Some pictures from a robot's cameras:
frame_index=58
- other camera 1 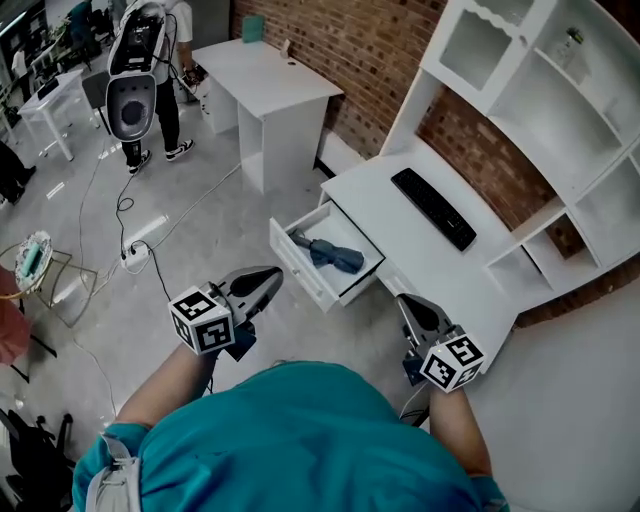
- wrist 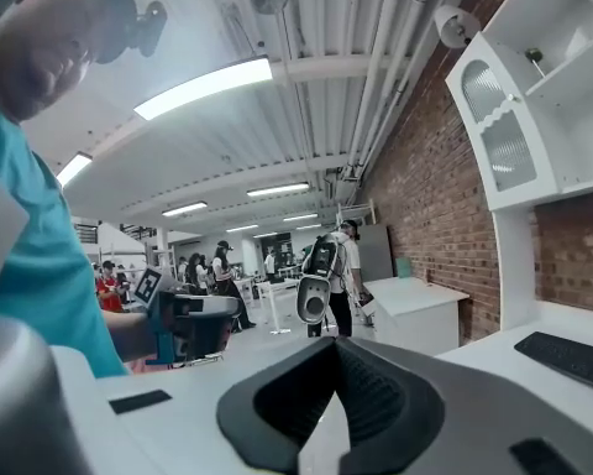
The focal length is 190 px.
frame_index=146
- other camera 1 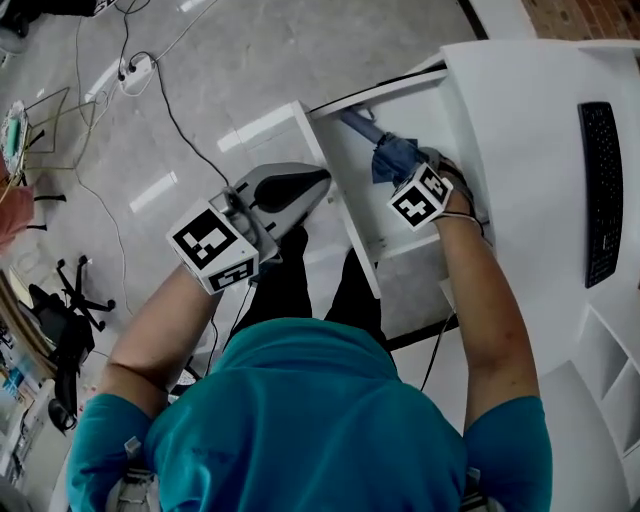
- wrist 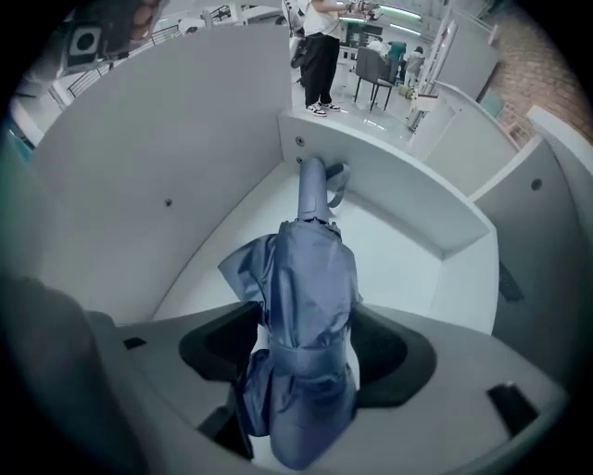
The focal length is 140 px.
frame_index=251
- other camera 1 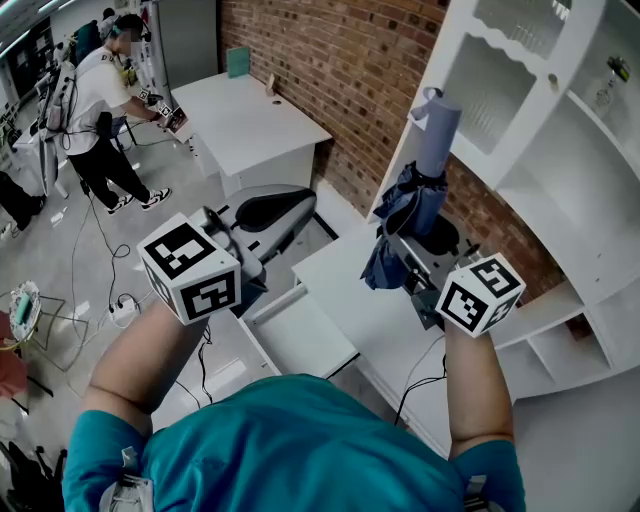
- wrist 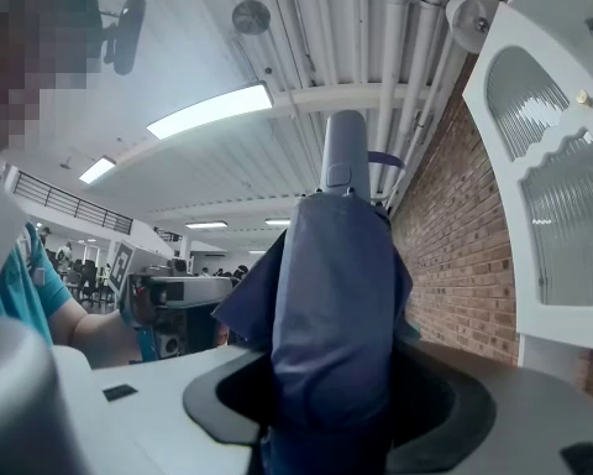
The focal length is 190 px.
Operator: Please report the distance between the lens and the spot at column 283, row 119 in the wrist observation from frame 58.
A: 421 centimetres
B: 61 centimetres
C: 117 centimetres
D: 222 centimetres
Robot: D: 222 centimetres
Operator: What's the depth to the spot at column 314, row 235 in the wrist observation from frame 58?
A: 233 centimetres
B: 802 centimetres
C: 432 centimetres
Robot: C: 432 centimetres
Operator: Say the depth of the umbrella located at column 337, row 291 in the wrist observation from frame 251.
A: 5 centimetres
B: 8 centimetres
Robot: B: 8 centimetres
